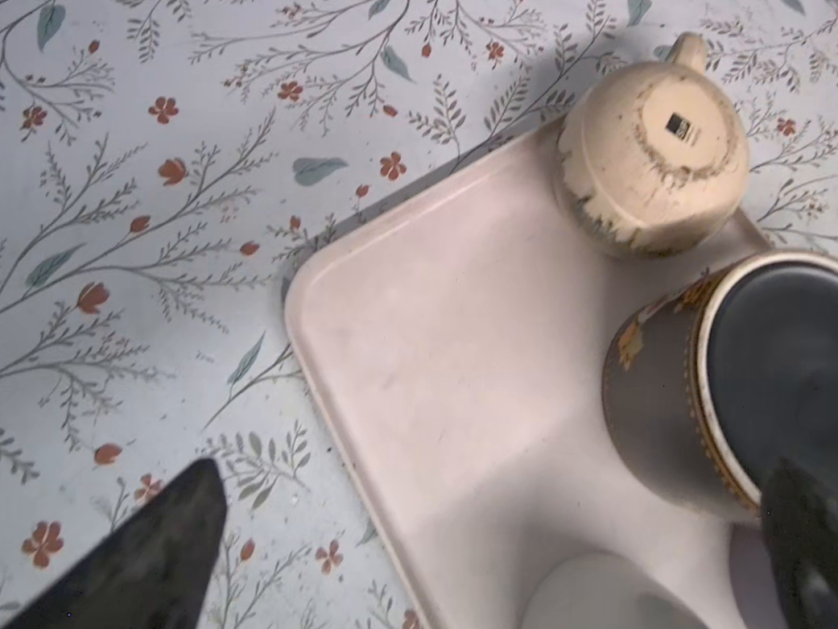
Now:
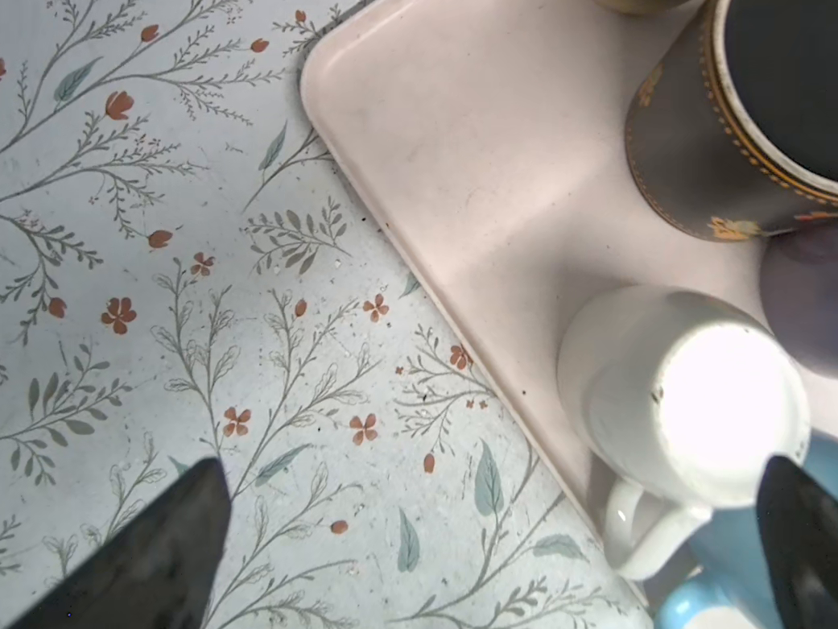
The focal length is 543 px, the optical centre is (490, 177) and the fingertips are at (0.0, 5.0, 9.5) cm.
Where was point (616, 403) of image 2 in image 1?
out of view
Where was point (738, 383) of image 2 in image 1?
out of view
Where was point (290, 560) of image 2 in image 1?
out of view
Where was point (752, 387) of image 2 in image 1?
out of view
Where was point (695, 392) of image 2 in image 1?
out of view
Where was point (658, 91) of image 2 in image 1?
[638, 359]
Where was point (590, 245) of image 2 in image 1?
[560, 500]
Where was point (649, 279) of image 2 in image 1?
[617, 545]
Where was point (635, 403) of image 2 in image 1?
out of view
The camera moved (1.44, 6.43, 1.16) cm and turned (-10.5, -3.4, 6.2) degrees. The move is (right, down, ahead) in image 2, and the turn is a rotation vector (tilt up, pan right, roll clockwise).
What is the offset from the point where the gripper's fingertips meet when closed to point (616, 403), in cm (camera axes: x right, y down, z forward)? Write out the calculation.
Same point in image 1: out of view, so can't triangulate
Estimated depth ≈ 20.0 cm
Right of the camera ≈ 4.6 cm
Down from the camera ≈ 7.8 cm
Offset = (right, down, depth) - fingertips = (4.6, 7.8, 20.0) - (0.0, 5.0, 9.5) = (4.6, 2.8, 10.5) cm
Would closing now pinch that exact spot? no
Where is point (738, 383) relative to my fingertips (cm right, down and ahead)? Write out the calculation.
Same point in image 1: out of view, so can't triangulate
Estimated depth ≈ 18.0 cm
Right of the camera ≈ 8.2 cm
Down from the camera ≈ 6.4 cm
Offset = (right, down, depth) - fingertips = (8.2, 6.4, 18.0) - (0.0, 5.0, 9.5) = (8.2, 1.4, 8.5) cm
Would closing now pinch that exact spot? no
